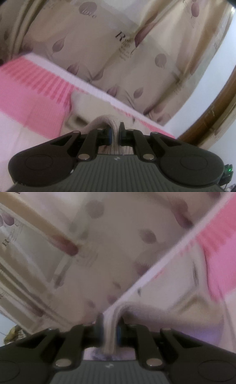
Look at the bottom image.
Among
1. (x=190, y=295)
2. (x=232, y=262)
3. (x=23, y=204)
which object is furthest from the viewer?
(x=23, y=204)

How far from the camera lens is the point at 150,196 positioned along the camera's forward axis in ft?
1.531

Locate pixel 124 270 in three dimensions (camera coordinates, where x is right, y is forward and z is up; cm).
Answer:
(2.8, 68.7, 7.5)

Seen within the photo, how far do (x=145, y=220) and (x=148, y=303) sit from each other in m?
0.303

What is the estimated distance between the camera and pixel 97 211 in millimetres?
534

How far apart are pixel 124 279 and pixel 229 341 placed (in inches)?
21.95

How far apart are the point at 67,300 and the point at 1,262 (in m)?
0.483

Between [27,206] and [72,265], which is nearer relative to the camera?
[27,206]

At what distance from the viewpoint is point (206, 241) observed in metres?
0.381

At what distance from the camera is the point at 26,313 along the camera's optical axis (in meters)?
1.124

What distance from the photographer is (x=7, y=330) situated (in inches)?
52.11

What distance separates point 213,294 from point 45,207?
67.4 cm

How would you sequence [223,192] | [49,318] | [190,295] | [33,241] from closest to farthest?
[190,295], [223,192], [33,241], [49,318]

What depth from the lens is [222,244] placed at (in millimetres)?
311

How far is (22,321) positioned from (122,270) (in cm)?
98.8

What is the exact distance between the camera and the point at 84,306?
2.983 ft

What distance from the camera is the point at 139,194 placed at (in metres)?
0.469

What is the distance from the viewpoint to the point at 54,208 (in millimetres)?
545

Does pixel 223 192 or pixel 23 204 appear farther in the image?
pixel 23 204

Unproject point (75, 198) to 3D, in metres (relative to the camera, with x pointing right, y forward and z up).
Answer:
(-0.162, 0.510, 0.344)

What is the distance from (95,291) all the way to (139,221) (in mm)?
434

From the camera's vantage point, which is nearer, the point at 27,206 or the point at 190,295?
the point at 190,295

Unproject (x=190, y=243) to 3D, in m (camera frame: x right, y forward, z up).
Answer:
(0.240, 0.453, 0.142)
